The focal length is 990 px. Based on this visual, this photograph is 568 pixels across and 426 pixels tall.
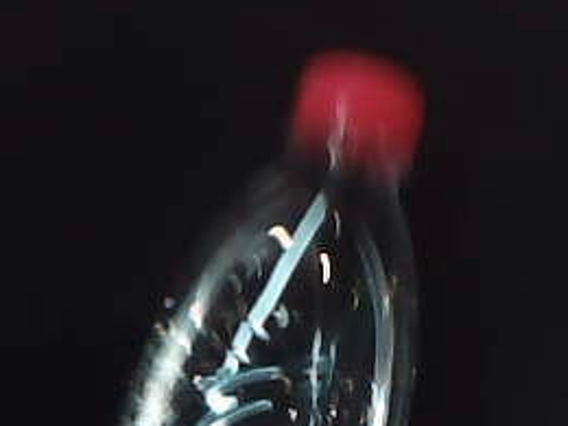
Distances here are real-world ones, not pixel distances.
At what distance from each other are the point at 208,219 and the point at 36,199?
4.9cm

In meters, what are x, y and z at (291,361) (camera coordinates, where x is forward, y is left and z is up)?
(0.213, -0.002, -0.032)

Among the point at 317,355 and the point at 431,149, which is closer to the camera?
the point at 317,355

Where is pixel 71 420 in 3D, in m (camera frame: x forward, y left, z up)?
(0.263, 0.057, -0.056)

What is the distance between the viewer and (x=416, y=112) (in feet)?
0.83

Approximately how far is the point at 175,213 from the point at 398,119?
0.231ft

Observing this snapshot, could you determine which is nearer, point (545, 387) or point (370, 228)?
point (370, 228)

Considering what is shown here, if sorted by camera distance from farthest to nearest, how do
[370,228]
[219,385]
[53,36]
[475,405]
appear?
1. [53,36]
2. [475,405]
3. [370,228]
4. [219,385]

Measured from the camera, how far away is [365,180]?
0.781 ft

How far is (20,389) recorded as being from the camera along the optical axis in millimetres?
266

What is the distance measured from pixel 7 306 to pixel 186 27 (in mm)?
95

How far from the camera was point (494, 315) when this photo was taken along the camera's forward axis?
26.9 centimetres

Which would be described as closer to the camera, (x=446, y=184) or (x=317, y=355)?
(x=317, y=355)

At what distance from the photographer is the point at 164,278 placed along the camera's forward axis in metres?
0.27

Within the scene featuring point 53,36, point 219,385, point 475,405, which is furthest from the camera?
point 53,36

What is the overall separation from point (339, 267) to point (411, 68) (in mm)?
87

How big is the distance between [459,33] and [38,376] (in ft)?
0.51

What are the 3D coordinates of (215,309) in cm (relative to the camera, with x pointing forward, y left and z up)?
(22.1, 1.5, -2.2)

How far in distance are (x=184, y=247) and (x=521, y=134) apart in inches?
3.95

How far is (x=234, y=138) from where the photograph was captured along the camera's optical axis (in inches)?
11.18

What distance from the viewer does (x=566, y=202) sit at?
0.28 m

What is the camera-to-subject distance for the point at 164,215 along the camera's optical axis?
0.28m

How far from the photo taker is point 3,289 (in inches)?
10.76
